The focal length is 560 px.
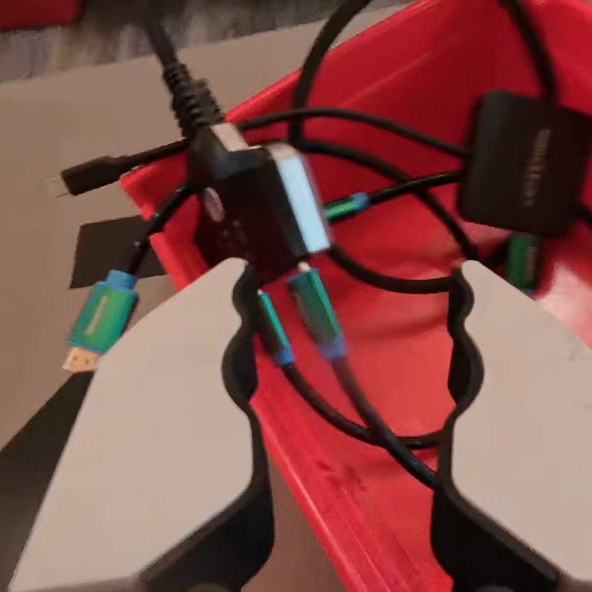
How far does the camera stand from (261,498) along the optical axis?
7.4 cm

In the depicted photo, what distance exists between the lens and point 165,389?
0.297 feet

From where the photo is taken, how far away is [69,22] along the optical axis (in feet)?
5.689

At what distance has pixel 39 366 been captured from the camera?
342mm

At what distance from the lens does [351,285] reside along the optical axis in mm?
310

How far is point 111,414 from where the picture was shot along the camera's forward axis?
86 millimetres

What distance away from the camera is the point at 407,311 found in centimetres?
29.7

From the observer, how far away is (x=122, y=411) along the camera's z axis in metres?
0.087
